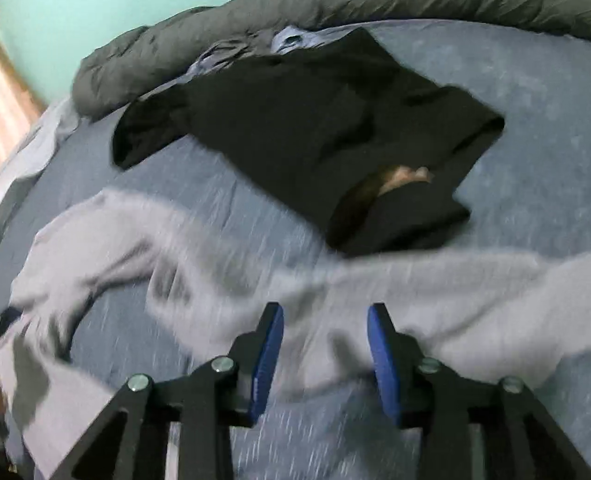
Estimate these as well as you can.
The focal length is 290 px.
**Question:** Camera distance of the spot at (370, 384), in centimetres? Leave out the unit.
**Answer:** 16.6

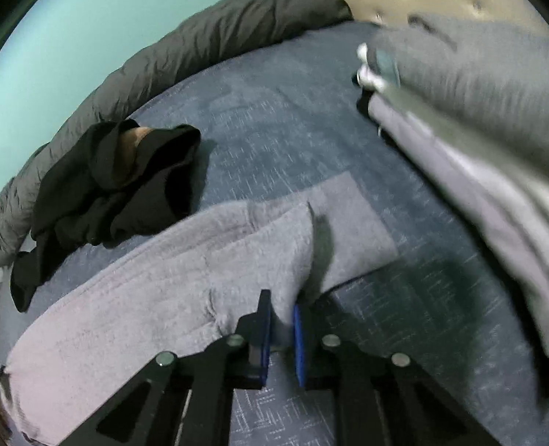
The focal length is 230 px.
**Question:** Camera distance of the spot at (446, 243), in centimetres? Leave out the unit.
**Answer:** 12.7

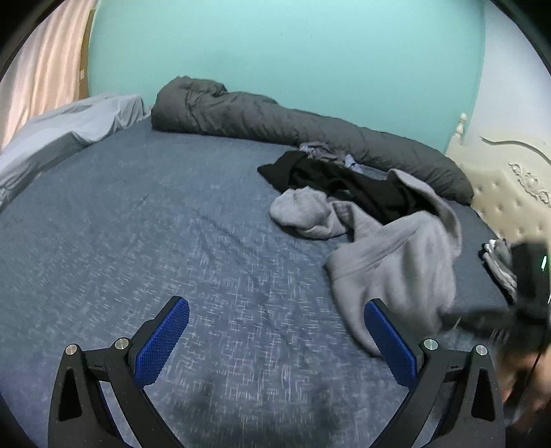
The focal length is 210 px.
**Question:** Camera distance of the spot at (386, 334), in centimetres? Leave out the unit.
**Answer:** 8.1

